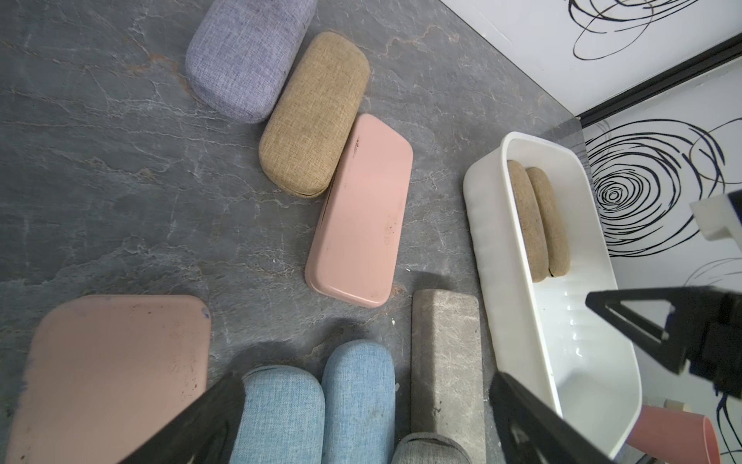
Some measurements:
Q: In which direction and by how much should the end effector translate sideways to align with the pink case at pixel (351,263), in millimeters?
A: left 13 mm
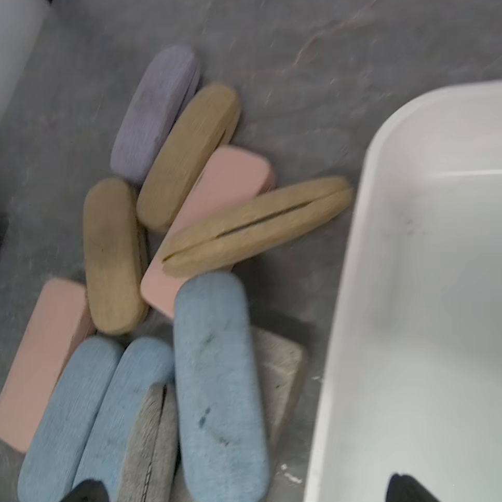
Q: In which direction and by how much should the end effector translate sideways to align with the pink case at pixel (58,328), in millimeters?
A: left 199 mm
